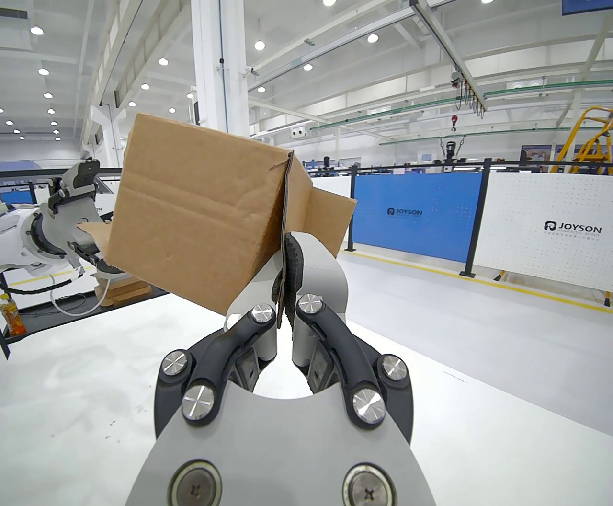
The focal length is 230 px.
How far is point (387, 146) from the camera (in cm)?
492.3
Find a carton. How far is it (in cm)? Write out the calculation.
Location: (207, 204)
Edges: (184, 297), (252, 140)
Size in the image = sqrt((252 - 184)**2 + (297 - 140)**2) = 171 px
Actual size ~ 8.6 cm
Depth = focal length * actual size / size in the image = 230 * 8.6 / 171 = 11.6 cm
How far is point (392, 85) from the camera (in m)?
4.568
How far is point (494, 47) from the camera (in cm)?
316.0
